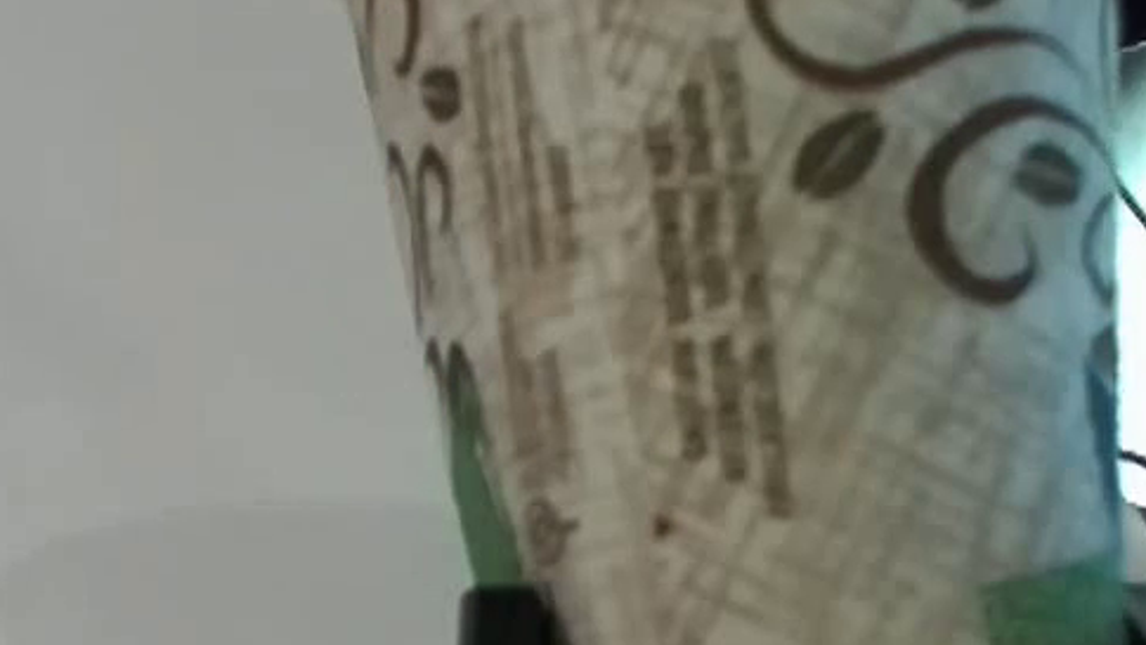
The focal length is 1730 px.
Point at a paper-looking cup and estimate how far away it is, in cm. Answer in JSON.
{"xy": [736, 348], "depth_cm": 14.7}
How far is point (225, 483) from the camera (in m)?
0.355
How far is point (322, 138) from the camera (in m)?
0.355
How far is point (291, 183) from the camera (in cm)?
35.4
